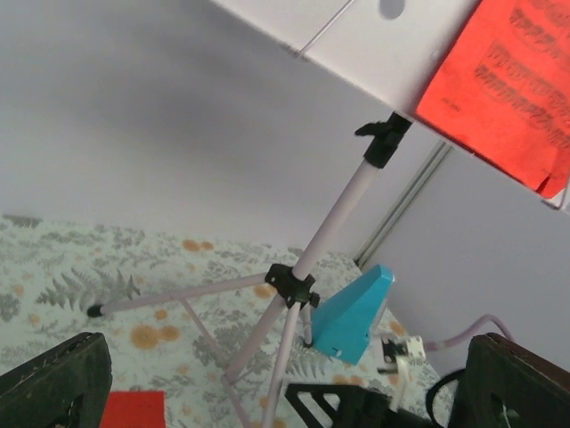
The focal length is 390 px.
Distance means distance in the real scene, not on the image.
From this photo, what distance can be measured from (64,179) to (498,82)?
0.657 metres

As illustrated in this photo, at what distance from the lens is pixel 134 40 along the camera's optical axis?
0.571 metres

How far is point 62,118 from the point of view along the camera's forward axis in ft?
1.961

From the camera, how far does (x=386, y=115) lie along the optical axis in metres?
0.863

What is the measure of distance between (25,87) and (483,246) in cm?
94.1

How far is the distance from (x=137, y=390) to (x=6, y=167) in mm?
410

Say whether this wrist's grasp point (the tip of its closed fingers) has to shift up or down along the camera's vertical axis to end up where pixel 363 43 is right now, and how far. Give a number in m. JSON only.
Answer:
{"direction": "up", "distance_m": 0.159}

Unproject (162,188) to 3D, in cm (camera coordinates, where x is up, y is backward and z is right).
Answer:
(4.9, -75.1, -23.9)

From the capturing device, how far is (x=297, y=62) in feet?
2.298

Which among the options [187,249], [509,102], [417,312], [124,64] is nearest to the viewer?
[509,102]

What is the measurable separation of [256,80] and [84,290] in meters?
0.455

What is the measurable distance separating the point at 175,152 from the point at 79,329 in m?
0.337

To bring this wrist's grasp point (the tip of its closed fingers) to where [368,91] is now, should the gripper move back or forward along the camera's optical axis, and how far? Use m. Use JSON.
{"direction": "forward", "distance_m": 0.204}

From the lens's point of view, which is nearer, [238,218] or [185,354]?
[185,354]

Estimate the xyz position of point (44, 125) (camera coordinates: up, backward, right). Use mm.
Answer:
(138, -593, -376)

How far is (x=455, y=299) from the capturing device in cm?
92.8

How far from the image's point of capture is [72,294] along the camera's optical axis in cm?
59.0

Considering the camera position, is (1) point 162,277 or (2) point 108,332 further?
(1) point 162,277

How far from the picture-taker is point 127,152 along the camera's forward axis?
2.214 feet

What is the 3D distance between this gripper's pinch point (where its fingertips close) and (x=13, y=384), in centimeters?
5.7

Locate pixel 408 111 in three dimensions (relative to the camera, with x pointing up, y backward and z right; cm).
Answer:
(8.3, -31.3, 10.0)

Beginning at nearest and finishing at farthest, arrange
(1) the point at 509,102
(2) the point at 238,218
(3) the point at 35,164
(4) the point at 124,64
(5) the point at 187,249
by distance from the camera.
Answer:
(1) the point at 509,102 → (4) the point at 124,64 → (3) the point at 35,164 → (5) the point at 187,249 → (2) the point at 238,218

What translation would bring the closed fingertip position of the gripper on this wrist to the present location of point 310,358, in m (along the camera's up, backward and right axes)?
(-0.238, -0.629, 0.046)

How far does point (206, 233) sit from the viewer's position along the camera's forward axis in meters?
0.867

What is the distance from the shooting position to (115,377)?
0.519 metres

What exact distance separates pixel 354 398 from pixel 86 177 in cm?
57.2

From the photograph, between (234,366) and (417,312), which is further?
(417,312)
